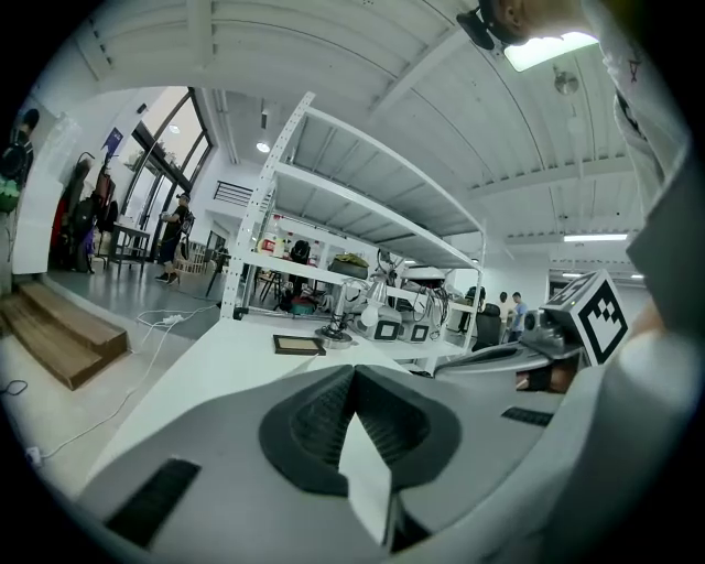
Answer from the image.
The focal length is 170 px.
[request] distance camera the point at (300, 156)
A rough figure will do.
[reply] 3 ft
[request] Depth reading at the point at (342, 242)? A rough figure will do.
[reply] 20 ft
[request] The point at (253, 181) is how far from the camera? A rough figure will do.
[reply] 16 ft
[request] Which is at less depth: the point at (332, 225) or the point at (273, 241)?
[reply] The point at (273, 241)
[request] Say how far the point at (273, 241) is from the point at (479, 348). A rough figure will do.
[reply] 9 ft
